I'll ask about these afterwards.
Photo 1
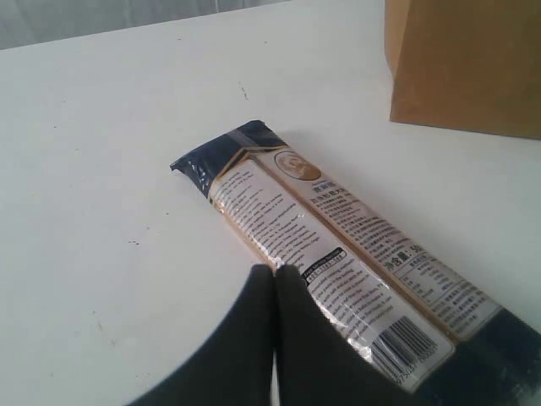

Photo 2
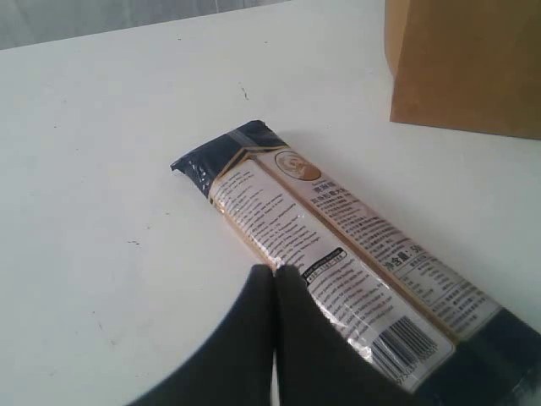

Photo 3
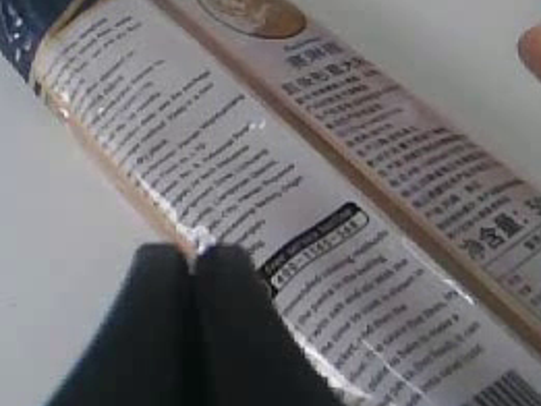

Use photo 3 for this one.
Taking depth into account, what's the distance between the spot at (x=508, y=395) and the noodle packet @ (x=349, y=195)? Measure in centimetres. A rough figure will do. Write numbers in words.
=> Six centimetres
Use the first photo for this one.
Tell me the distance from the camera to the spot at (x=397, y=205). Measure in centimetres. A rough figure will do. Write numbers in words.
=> Thirty-three centimetres
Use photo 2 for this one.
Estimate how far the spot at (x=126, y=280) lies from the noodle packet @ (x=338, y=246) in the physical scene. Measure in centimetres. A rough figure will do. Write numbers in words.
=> Fifteen centimetres
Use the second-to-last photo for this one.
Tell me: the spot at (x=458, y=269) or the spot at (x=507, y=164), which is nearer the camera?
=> The spot at (x=458, y=269)
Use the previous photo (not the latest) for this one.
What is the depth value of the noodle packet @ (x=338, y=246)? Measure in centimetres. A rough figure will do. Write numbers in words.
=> Twenty-six centimetres
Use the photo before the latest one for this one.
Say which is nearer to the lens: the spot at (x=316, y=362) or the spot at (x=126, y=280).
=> The spot at (x=316, y=362)
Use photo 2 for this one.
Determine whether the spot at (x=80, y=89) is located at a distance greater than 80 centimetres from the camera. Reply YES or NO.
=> NO
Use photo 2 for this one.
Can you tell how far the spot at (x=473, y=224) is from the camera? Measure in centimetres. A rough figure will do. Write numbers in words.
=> Thirty centimetres
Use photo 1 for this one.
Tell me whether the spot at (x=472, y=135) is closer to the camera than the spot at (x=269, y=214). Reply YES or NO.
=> NO
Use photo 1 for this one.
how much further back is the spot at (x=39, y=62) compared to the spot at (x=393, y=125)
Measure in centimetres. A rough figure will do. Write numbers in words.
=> Eighteen centimetres
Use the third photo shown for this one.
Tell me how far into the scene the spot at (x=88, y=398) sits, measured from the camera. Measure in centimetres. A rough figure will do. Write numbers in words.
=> Nine centimetres
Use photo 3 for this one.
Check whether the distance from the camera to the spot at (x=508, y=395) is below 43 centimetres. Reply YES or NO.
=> YES
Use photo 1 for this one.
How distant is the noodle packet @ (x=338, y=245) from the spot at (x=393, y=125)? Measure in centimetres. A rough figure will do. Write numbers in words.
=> Nineteen centimetres
